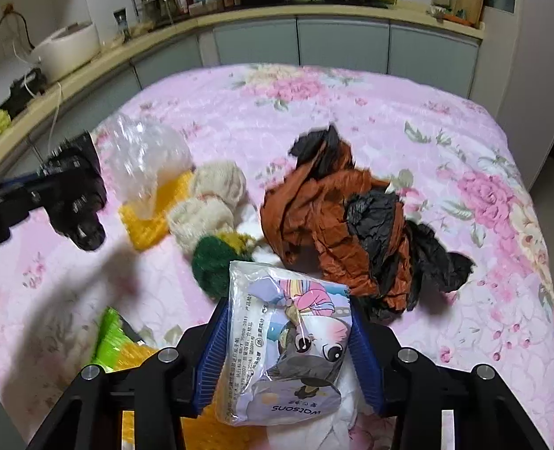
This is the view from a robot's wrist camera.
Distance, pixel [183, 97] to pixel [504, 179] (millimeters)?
469
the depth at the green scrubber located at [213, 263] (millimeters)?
142
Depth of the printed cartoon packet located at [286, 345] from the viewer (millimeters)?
91
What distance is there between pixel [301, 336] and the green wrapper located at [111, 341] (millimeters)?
121
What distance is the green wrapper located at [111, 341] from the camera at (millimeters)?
133
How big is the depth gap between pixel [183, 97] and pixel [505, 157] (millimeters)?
162
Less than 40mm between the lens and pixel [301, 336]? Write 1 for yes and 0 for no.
0
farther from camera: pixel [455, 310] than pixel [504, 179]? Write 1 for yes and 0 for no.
0
